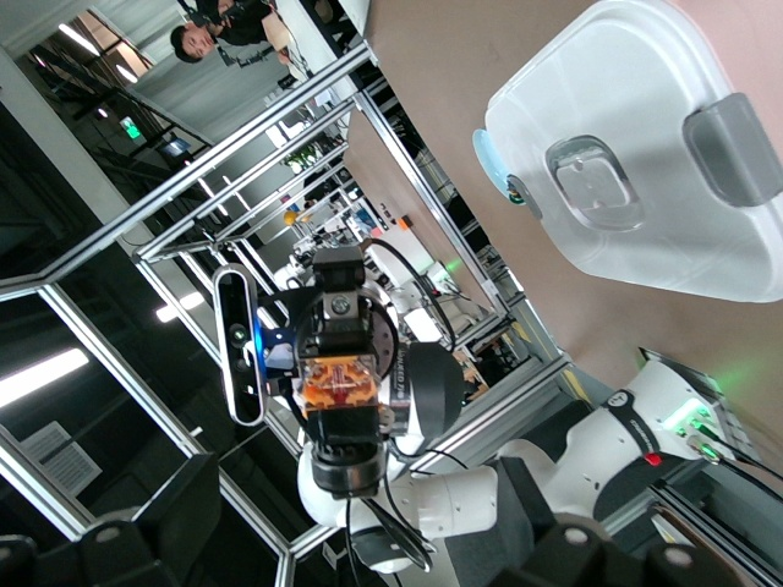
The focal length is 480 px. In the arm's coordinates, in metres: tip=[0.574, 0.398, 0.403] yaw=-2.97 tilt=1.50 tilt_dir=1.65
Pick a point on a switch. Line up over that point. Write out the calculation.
Switch: pixel (346, 382)
Spot straight below the gripper: right of the image
Offset right in the image ≈ -0.023 m
Offset up in the image ≈ -0.045 m
Image right, in the arm's axes = (cos(yaw), sin(yaw)) = (cos(-2.97), sin(-2.97)) = (-0.985, -0.171)
Image up, in the arm's axes = (-sin(yaw), cos(yaw)) = (0.171, -0.985)
Move = offset right * image right + offset up * image up = -0.023 * (-0.985, -0.171) + (-0.045) * (0.171, -0.985) = (0.015, 0.048) m
New position = tip + move = (0.574, 0.398) + (0.015, 0.048) = (0.589, 0.446) m
Length of the move = sqrt(0.015^2 + 0.048^2) = 0.050 m
Lined up before moving (within 0.02 m)? 0.050 >= 0.02, so no
